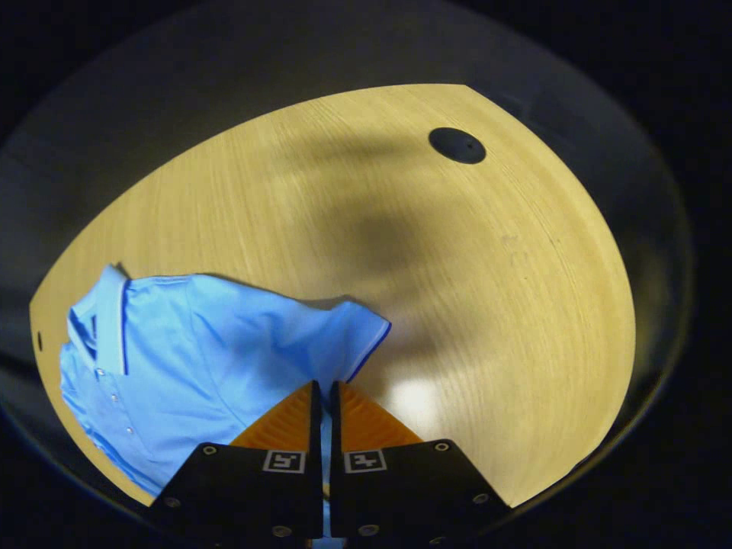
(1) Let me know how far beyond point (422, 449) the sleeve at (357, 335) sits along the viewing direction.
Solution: About 7.4 cm
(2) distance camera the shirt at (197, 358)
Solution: About 13.0 cm
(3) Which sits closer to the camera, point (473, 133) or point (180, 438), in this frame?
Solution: Point (180, 438)
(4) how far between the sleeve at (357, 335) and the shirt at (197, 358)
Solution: About 11.3 cm
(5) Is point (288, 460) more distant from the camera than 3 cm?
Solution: Yes
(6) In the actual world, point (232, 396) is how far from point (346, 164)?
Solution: About 20.8 cm
